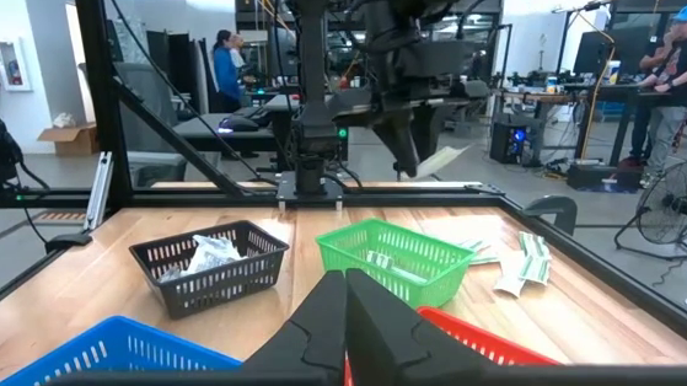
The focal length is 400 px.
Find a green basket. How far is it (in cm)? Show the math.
Location: (436, 259)
Opposite edges: (319, 237), (459, 285)
Span in pixels = sqrt((459 - 319)**2 + (285 - 237)**2) = 148 px
Physical span ~ 16.9 cm
Distance = focal length * physical span / span in pixels = 400 * 16.9 / 148 = 45.7 cm
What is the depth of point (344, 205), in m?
0.777
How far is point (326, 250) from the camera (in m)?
0.464
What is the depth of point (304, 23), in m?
0.663
